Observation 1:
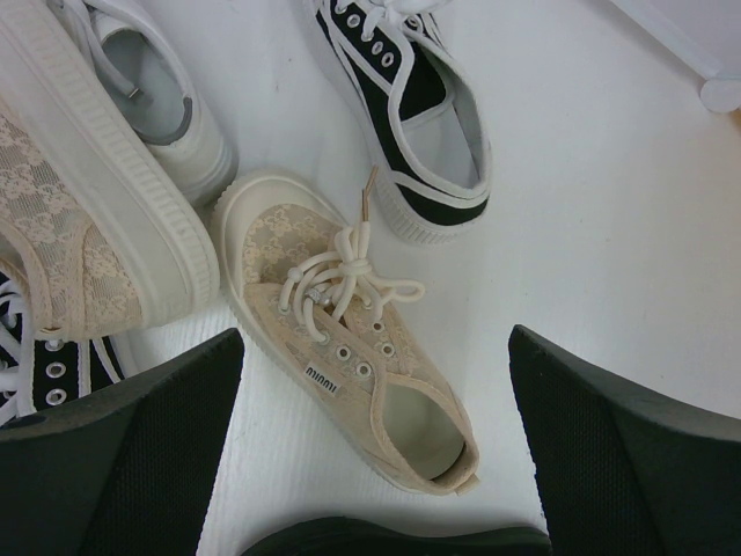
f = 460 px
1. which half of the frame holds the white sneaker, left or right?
left
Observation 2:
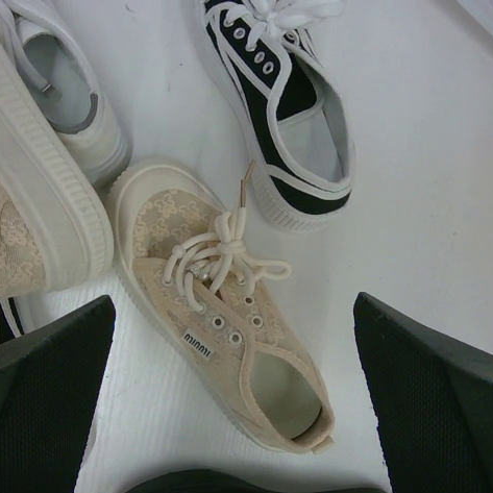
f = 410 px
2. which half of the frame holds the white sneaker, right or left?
left
